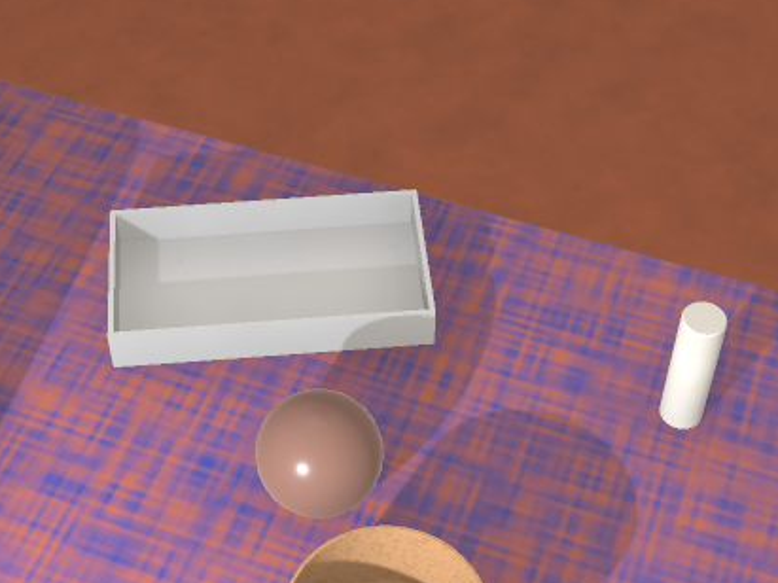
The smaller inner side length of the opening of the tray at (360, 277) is 8 cm.
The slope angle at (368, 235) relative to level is 1 deg.
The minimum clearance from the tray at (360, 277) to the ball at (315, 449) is 5 cm.
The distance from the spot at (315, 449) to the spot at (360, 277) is 15 cm.
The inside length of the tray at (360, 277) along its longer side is 15 cm.
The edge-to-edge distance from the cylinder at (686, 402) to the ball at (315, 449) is 14 cm.
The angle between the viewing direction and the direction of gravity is 39 deg.
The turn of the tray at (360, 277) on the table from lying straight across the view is 6 deg.
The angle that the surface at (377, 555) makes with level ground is 90 deg.
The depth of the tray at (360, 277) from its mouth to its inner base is 2 cm.
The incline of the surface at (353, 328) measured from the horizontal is 88 deg.
